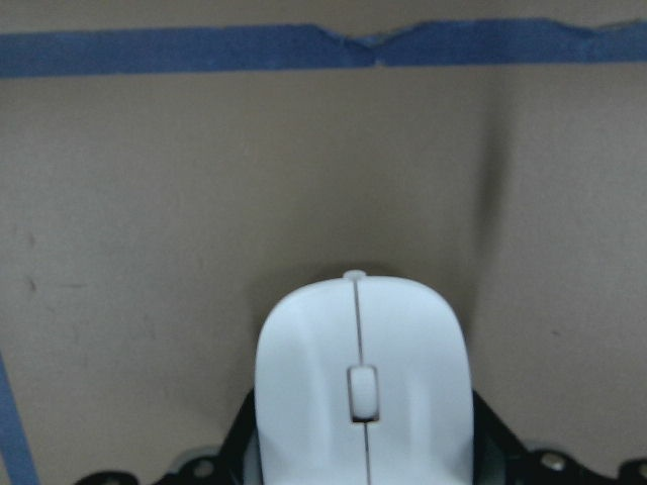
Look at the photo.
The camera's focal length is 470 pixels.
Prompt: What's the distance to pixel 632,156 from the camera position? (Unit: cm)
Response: 12.2cm.

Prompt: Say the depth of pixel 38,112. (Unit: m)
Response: Pixel 38,112 sits about 0.118m away.

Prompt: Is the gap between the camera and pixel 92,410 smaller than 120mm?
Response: no

